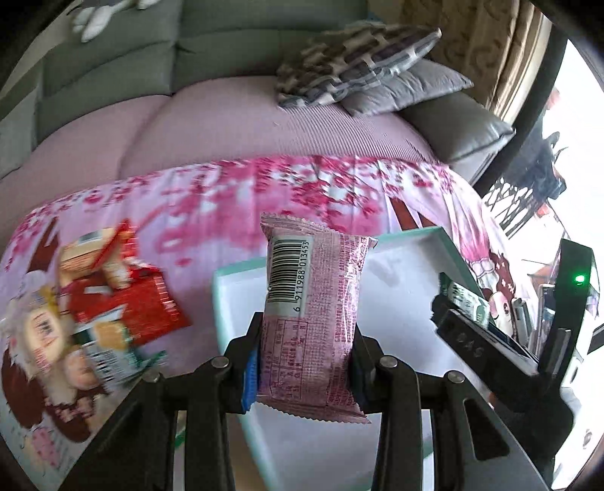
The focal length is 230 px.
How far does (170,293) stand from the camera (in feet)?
0.62

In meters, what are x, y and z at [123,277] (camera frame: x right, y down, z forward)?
(-0.165, 0.016, 0.168)

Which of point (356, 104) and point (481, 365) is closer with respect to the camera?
point (481, 365)

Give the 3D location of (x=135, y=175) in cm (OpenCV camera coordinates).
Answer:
(-29.6, -15.1, 31.6)

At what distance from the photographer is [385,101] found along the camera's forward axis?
0.43 metres

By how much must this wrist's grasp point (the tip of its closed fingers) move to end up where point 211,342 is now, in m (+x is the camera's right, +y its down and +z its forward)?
(-0.081, 0.040, 0.059)

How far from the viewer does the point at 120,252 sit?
167 mm

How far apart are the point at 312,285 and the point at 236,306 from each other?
13.2 cm

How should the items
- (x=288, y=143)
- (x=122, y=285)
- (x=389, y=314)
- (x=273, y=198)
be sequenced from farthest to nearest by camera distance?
(x=288, y=143) → (x=273, y=198) → (x=389, y=314) → (x=122, y=285)

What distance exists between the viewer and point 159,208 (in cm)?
26.1

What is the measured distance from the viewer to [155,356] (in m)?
0.17

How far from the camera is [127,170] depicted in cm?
33.0

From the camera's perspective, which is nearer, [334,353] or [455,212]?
[334,353]

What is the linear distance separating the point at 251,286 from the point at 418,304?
0.603 ft

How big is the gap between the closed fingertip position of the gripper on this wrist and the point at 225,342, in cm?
7.6

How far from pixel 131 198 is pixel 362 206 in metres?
0.34

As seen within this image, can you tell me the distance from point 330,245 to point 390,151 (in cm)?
41.3

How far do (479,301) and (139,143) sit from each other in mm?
615

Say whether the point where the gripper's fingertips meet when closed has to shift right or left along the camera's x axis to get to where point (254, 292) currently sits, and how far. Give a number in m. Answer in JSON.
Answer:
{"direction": "left", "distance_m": 0.045}

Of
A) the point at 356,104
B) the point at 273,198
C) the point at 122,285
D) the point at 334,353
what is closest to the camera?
the point at 334,353

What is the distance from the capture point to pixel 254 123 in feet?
1.26

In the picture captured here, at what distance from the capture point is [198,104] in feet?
1.43

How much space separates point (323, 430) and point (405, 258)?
0.21 metres

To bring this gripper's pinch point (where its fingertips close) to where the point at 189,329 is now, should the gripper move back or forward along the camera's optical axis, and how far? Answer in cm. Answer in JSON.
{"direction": "forward", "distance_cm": 6.2}

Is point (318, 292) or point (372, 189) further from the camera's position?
point (372, 189)

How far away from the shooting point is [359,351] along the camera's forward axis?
8.6 cm

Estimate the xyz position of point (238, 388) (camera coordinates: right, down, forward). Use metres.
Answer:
(-0.021, 0.044, 0.068)
